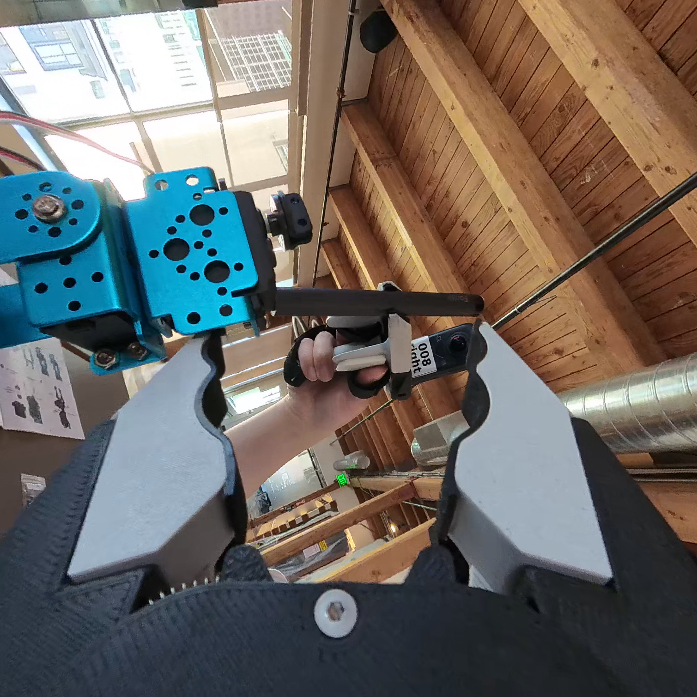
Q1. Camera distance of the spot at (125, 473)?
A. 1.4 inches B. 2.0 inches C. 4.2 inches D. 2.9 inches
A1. D

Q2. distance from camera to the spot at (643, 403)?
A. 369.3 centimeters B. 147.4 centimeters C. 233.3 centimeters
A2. B

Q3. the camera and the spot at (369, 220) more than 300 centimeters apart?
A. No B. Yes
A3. B

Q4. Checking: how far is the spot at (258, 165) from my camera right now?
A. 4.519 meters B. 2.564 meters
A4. A

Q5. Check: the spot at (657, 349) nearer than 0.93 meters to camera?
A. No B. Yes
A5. A

